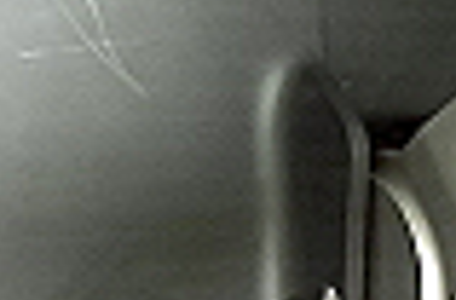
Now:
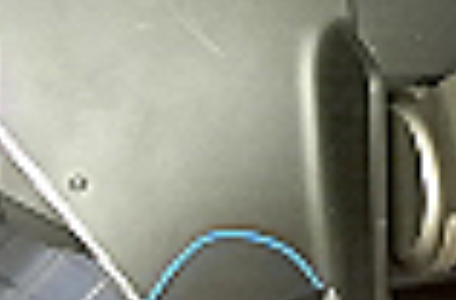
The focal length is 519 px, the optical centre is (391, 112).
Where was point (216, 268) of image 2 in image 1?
out of view
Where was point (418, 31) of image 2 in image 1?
[398, 61]
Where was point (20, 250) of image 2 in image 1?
out of view
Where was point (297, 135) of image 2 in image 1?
[249, 205]
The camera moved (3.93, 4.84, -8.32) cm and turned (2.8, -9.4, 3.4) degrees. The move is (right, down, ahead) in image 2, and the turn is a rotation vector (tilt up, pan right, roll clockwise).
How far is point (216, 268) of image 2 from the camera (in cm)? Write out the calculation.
Same point in image 1: out of view, so can't triangulate
Depth ≈ 32.8 cm
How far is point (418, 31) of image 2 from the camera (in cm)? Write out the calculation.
Same point in image 1: (398, 61)
Lens distortion: small
With the camera's turn undone = (398, 61) rotated by (-2.8, 9.4, -3.4) degrees = (482, 83)
Parallax in x = 482 - 418 = 64 px
Pixels from centre = 482 - 391 = 91 px
Depth = (focal length × move right - pixels from centre × move ahead) / parallax = (519 × 3.93 - 91 × (-8.32)) / 64 = (2039.67 - (-757.12)) / 64 = 2796.79 / 64 = 43.7 cm
